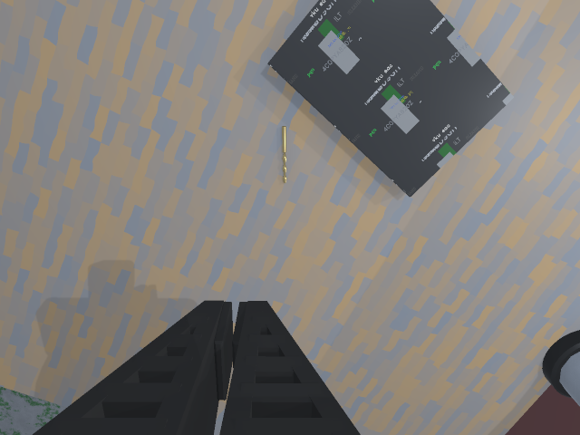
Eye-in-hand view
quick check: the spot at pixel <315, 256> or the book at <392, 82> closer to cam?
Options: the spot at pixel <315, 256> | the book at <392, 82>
the book at <392, 82>
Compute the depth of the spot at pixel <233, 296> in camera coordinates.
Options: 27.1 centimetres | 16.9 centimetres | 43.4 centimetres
43.4 centimetres
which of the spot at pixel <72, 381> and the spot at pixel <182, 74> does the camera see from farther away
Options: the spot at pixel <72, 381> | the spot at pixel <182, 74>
the spot at pixel <72, 381>
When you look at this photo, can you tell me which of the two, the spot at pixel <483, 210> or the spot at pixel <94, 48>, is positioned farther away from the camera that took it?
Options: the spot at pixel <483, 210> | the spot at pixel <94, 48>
the spot at pixel <483, 210>
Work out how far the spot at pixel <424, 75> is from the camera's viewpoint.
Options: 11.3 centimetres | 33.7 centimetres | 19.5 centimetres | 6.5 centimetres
33.7 centimetres
